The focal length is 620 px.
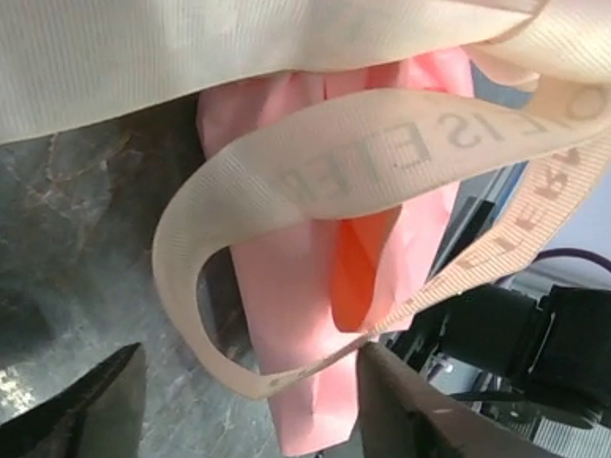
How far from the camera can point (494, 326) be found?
431mm

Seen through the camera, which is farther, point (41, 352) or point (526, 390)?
point (526, 390)

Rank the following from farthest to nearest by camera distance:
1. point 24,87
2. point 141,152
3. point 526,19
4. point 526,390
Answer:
point 526,390
point 141,152
point 526,19
point 24,87

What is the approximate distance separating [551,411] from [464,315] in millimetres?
83

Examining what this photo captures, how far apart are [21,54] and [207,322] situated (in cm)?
11.5

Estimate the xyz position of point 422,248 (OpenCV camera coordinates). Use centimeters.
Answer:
(3.6, 0.6, 19.5)

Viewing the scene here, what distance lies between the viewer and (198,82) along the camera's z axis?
11.9 centimetres

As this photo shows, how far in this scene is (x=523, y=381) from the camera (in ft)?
1.373

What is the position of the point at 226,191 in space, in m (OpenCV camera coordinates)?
(-0.017, -0.008, 0.133)

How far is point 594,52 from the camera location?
12.8cm

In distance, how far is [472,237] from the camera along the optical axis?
502 mm

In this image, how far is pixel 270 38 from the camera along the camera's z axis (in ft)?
0.391

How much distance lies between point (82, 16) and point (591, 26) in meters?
0.094

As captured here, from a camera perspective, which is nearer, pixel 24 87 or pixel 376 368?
pixel 24 87

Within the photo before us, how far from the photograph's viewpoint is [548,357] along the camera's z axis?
15.94 inches

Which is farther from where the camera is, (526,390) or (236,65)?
(526,390)

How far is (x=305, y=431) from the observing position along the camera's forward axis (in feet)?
0.640

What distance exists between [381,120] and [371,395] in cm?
5.7

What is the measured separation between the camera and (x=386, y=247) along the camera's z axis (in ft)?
0.485

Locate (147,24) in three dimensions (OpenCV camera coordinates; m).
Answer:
(-0.027, -0.034, 0.105)

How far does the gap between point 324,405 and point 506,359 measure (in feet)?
0.905

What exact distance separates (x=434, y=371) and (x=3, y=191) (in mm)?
398

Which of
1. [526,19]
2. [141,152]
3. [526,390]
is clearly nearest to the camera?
[526,19]
